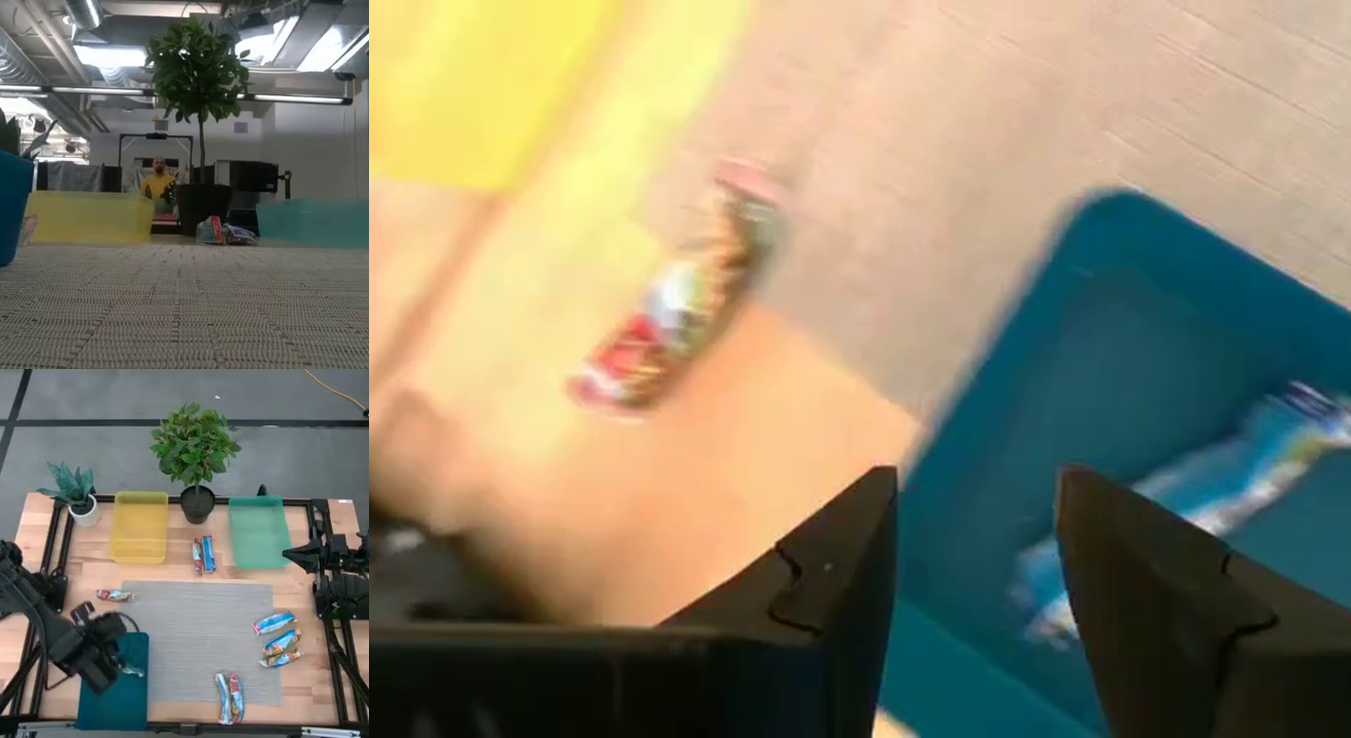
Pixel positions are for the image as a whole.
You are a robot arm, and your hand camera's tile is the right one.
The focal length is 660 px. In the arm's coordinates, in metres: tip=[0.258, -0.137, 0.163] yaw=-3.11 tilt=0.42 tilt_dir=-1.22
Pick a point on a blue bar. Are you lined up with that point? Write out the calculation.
Blue bar: at (1196, 499)
Spot straight below the gripper: (978, 442)
Gap right in the image: about 0.084 m
Gap up in the image: about -0.021 m
Image right, in the arm's axes = (cos(yaw), sin(yaw)) = (cos(-3.11), sin(-3.11)) = (-1.000, -0.032)
Image up, in the arm's axes = (-sin(yaw), cos(yaw)) = (0.032, -1.000)
Move = gap right * image right + gap up * image up = 0.084 * (-1.000, -0.032) + (-0.021) * (0.032, -1.000) = (-0.085, 0.018) m
New position = tip + move = (0.258, -0.137) + (-0.085, 0.018) = (0.173, -0.119) m
Length of the move = sqrt((-0.085)^2 + 0.018^2) = 0.087 m
Lined up (within 0.02 m)? 0.087 >= 0.02, so no
